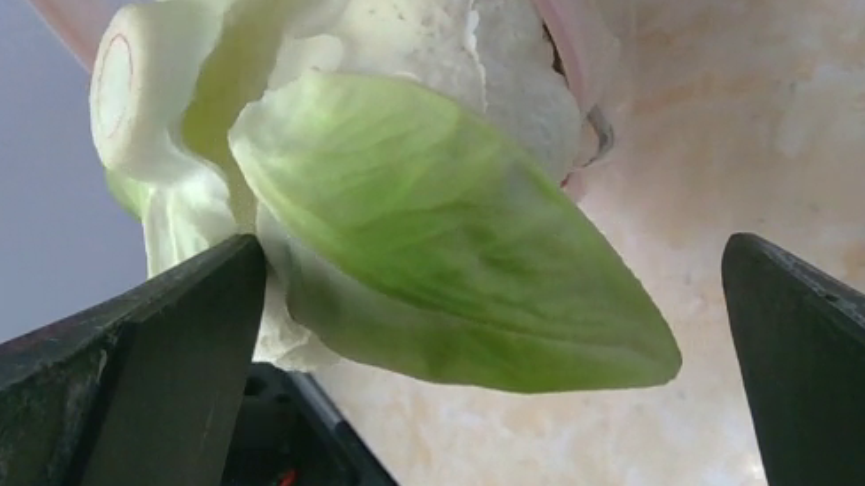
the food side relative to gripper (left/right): left
